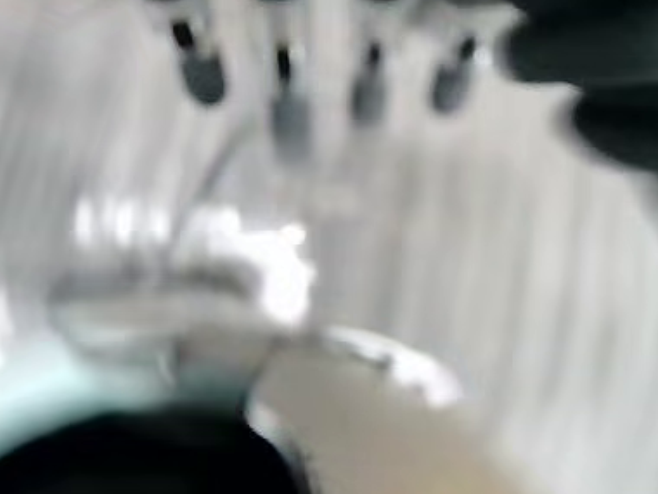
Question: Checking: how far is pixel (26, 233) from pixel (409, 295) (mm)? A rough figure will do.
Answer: about 463 mm

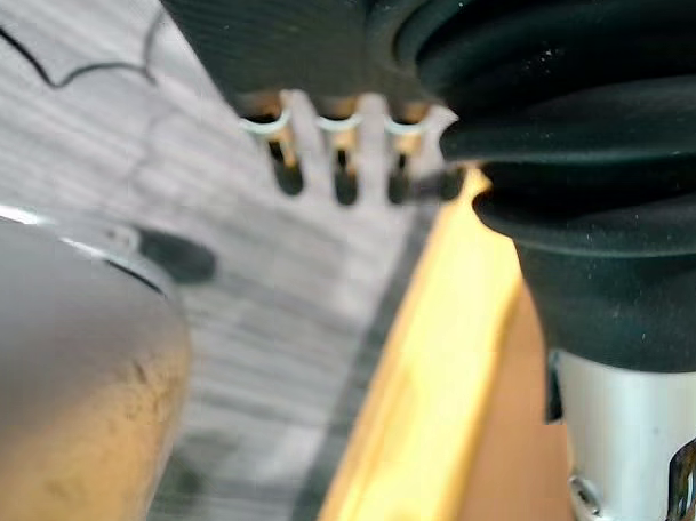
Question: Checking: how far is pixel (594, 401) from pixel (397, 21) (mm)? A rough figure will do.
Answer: about 86 mm

